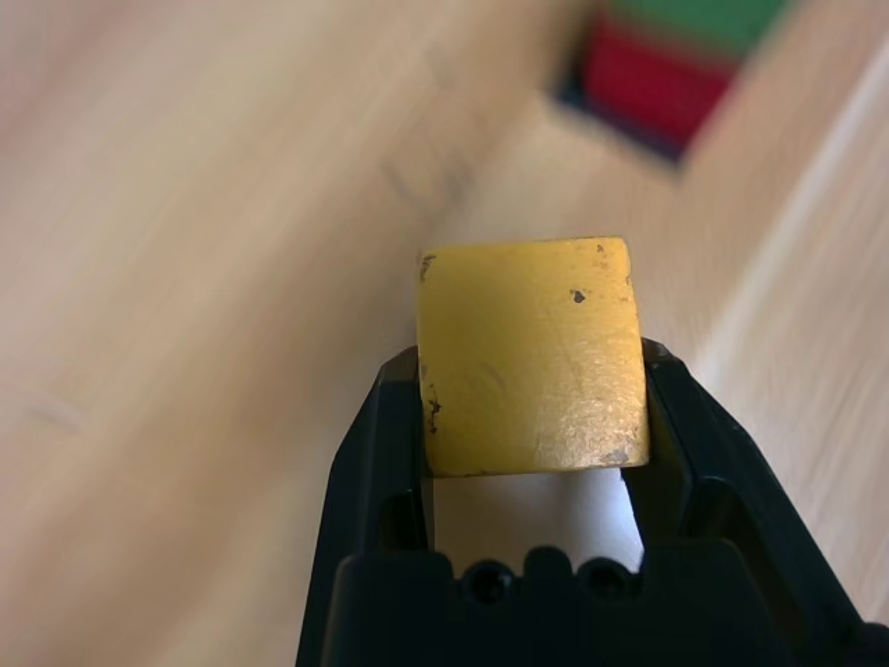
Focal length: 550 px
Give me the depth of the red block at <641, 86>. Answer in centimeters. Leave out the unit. 16.7
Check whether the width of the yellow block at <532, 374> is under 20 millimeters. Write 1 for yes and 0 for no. 0
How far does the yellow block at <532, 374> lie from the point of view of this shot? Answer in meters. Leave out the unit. 0.100
